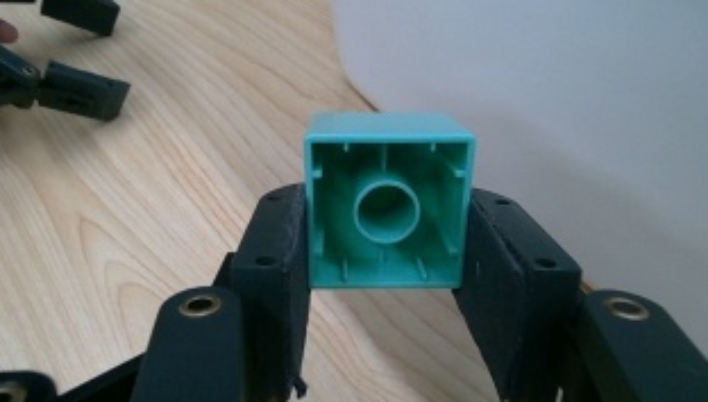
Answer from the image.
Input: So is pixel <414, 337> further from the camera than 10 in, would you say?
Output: no
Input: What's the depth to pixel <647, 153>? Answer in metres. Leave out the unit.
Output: 0.125
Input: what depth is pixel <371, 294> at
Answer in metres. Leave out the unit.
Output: 0.198
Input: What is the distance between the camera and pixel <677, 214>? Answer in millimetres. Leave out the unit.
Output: 130
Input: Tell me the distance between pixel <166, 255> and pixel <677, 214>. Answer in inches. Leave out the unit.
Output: 7.5
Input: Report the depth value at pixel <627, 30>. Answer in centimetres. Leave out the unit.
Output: 11.0
